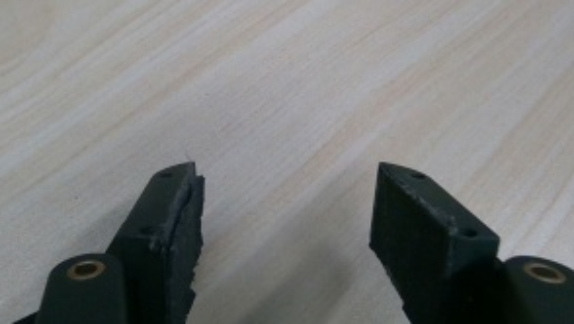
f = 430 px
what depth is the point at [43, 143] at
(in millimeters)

About 119 millimeters.

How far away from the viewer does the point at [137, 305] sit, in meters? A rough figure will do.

About 0.07 meters.

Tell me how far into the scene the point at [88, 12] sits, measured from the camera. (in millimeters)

About 141 millimeters.

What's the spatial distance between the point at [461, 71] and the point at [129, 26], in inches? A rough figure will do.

About 5 inches.

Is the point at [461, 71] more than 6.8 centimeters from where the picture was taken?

Yes.

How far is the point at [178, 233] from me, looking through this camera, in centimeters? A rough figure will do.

About 7 centimeters.

